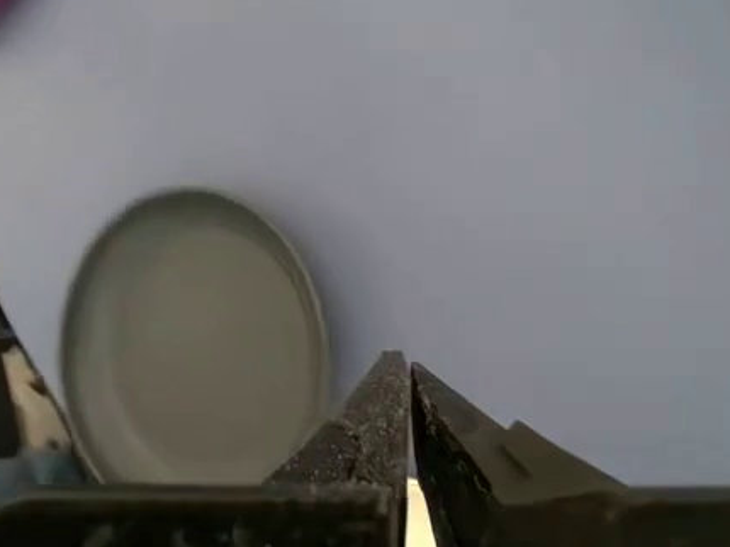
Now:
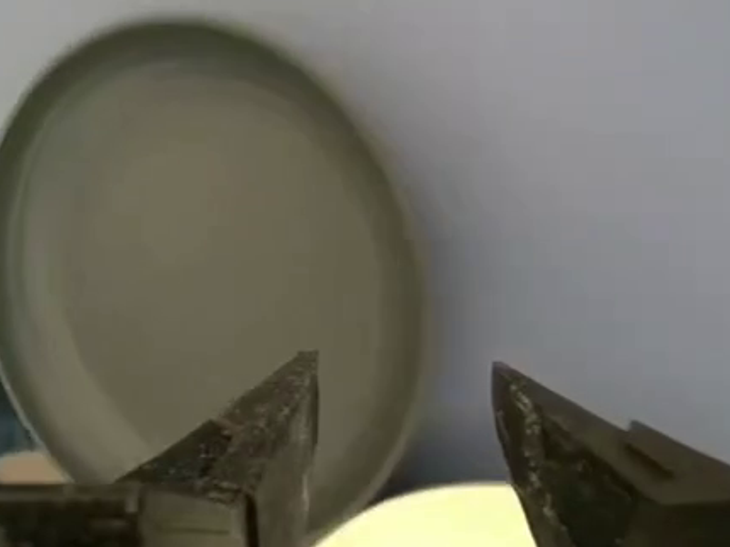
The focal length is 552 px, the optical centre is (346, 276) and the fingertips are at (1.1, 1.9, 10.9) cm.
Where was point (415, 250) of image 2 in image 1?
[324, 352]
